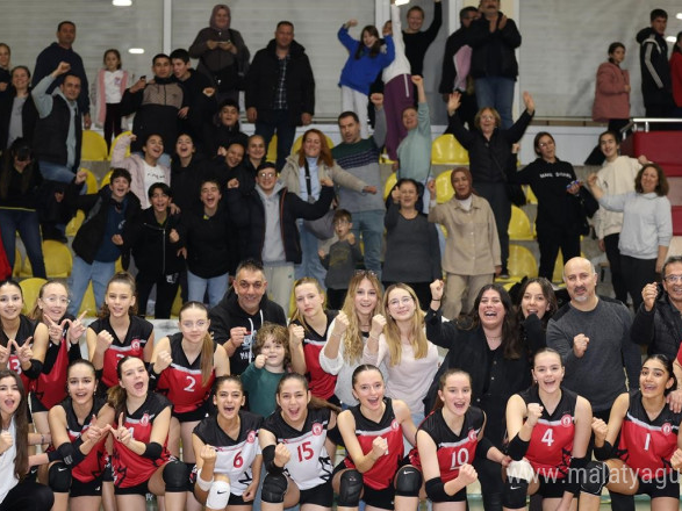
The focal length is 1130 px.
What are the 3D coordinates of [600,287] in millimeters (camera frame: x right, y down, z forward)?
(2600, 321, 11416)

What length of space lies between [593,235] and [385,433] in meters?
5.51

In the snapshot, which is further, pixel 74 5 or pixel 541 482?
pixel 74 5

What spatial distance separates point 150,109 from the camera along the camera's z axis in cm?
1061

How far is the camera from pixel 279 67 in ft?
36.7

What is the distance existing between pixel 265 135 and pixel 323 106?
3203mm

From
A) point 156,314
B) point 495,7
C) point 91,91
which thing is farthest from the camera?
point 91,91

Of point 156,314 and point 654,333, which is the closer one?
point 654,333

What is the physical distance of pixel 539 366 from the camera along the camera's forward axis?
6.64m

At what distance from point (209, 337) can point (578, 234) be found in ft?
14.8

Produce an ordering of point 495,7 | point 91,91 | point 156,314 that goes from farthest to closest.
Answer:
point 91,91 → point 495,7 → point 156,314

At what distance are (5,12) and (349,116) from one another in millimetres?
6251

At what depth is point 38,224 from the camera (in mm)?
10153

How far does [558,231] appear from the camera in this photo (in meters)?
10.3

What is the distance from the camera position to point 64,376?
708cm

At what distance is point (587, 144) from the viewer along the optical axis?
1421cm

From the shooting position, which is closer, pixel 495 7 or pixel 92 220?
pixel 92 220

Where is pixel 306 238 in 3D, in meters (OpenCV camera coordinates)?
(-0.31, -0.15, 9.90)

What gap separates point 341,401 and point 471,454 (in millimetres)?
947

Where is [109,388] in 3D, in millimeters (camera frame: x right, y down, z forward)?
(-1460, 840, 7079)

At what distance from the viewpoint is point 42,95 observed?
1058 cm

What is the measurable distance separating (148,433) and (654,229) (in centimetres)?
493

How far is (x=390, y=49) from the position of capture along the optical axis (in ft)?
37.6
